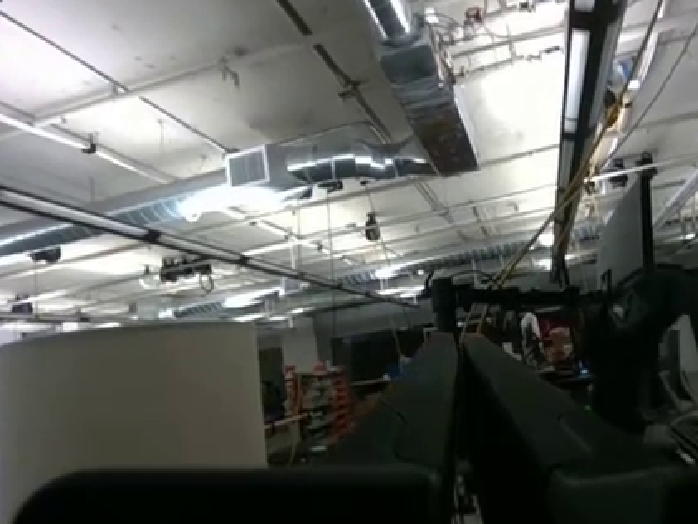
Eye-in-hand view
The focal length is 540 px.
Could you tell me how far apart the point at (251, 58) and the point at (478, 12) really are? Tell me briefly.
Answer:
About 1.27 m apart.
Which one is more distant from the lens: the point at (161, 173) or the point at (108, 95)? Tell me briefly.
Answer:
It's the point at (161, 173).
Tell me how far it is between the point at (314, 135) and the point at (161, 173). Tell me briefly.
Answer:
1.19 m or so.
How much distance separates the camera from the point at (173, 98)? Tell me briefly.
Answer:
Its depth is about 3.34 m.
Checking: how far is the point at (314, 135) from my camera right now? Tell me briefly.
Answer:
Depth: 3.86 m.
